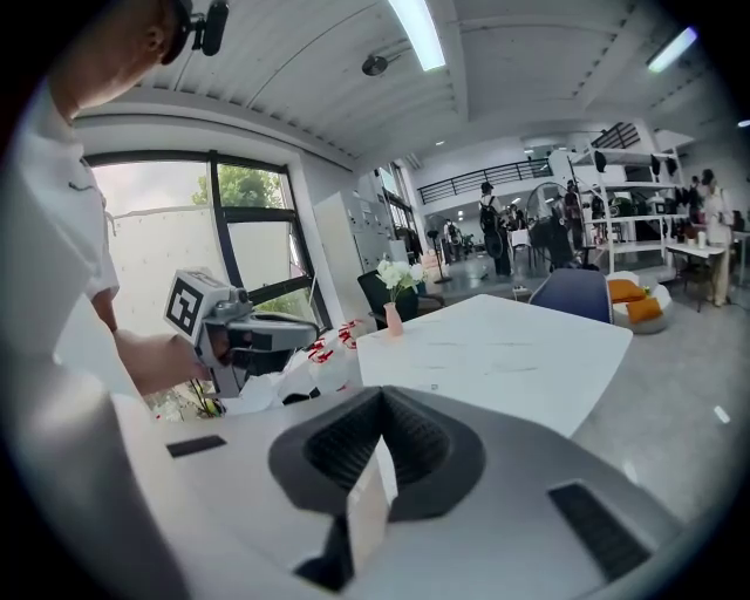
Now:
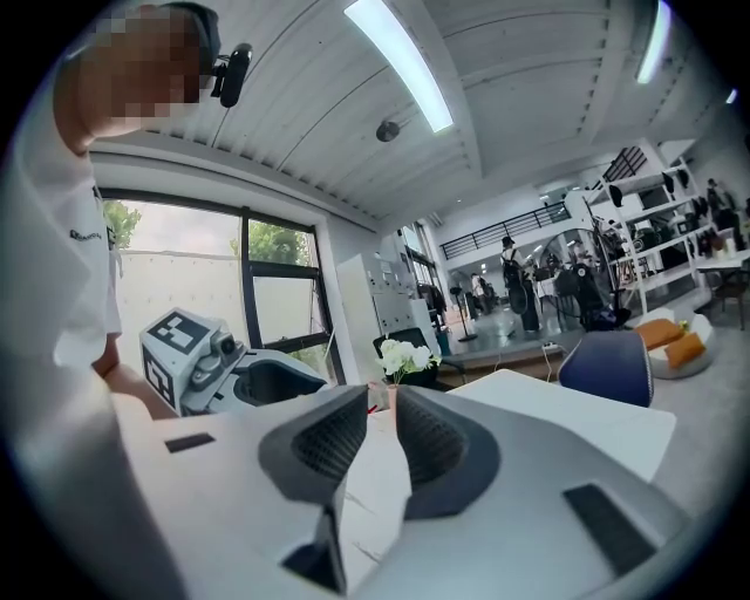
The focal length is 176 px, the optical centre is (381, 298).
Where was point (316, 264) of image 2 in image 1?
[292, 205]
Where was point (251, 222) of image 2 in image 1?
[220, 166]
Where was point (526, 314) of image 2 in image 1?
[499, 260]
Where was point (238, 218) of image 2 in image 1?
[206, 164]
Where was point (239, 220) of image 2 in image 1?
[207, 166]
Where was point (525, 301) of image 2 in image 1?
[500, 246]
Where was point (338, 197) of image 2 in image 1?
[312, 133]
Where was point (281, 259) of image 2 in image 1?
[251, 206]
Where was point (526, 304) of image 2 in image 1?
[501, 249]
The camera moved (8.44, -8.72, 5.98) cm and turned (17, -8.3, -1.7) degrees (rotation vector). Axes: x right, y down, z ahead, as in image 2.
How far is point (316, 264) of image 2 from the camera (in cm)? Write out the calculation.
In image 1: (292, 205)
Lens distortion: too large to triangulate
Depth by eye ≈ 222.0 cm
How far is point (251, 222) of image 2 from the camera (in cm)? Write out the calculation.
In image 1: (220, 166)
Lens distortion: too large to triangulate
Depth by eye ≈ 161.2 cm
